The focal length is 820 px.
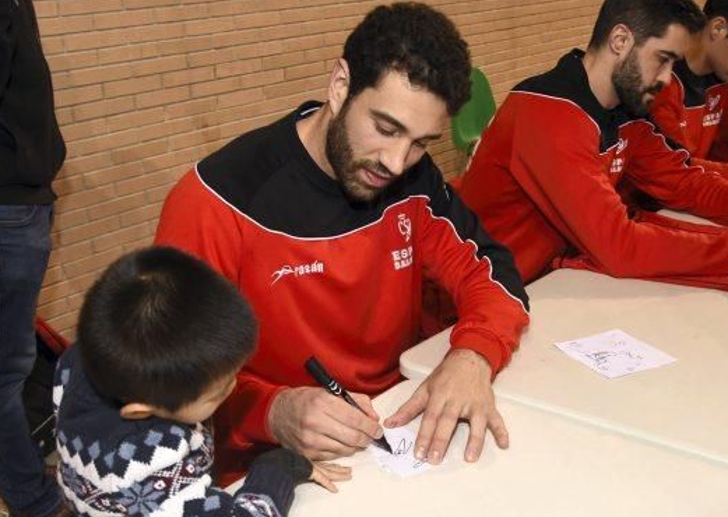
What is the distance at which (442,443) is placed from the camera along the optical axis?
129cm

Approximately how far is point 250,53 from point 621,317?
7.34ft

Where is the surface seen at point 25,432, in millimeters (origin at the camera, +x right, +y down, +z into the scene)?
(-908, 468, 2309)

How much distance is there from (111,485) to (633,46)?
1734mm

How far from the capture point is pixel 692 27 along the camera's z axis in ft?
7.18

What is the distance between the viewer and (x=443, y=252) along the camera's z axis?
1.85m

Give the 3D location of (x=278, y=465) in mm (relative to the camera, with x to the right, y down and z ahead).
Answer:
(-123, 303, 1219)

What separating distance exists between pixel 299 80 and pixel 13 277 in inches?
73.0

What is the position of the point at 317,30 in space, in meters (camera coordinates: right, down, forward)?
(-0.21, -1.04, 3.72)

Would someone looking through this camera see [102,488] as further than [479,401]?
No

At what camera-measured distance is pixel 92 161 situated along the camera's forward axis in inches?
120

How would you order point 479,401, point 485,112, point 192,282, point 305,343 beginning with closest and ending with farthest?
1. point 192,282
2. point 479,401
3. point 305,343
4. point 485,112

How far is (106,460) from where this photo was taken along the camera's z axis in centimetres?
112

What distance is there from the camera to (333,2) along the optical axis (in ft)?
12.3

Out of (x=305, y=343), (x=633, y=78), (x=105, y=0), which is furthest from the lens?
(x=105, y=0)

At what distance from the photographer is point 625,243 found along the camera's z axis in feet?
6.27

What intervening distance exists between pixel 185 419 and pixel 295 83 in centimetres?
275

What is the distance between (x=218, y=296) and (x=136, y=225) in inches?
87.7

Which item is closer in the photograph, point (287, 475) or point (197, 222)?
point (287, 475)

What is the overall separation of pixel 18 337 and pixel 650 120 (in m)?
1.97

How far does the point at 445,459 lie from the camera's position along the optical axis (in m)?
1.29

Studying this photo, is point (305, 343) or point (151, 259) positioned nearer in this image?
point (151, 259)

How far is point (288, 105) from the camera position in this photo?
3684mm
